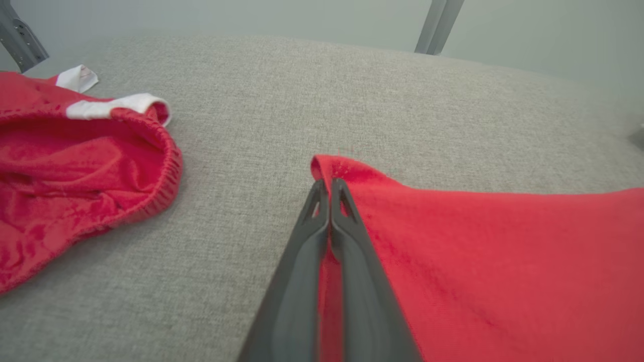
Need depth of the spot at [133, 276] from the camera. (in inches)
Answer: about 4 in
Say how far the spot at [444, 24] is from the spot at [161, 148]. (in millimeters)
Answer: about 641 mm
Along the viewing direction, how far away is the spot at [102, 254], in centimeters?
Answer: about 11 cm
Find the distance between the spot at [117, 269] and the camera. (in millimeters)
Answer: about 106 mm
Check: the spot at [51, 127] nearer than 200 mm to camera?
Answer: yes
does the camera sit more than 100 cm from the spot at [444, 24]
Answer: no
